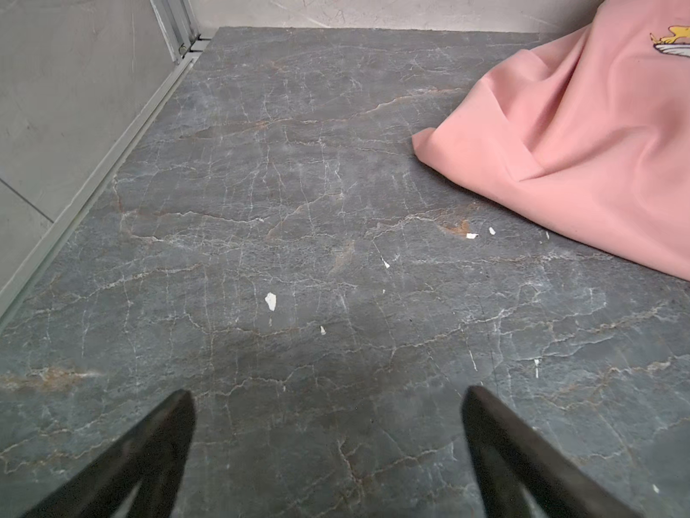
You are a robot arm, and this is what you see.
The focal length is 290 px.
Operator: What distance is there between the surface at <26, 69> and the surface at <182, 131>? Answer in cm. Answer in JSON.
Robot: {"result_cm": 12.6}
Operator: How much distance separates the camera from the surface at <221, 132>? Answer in cm. Answer in JSON.
Robot: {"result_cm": 23.9}
Operator: Which is farther from the spot the photo was taken from, the surface at <182, 131> or the surface at <174, 235>? Answer in JSON.
Robot: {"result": "surface at <182, 131>"}
